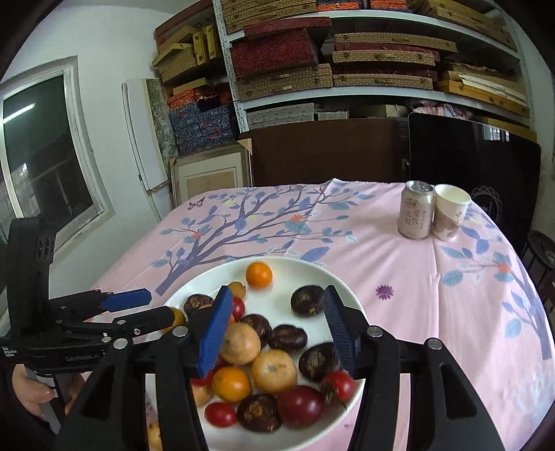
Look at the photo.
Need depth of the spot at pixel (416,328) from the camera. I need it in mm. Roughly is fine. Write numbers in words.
one hundred ninety-six millimetres
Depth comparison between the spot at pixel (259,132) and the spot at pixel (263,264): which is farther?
the spot at pixel (259,132)
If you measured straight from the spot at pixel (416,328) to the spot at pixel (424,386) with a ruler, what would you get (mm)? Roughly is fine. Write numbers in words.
one hundred eighty-eight millimetres
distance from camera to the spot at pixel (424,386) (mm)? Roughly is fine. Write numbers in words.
fifty millimetres
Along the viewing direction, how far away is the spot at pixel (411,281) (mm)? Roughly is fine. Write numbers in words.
two hundred fifty-six millimetres
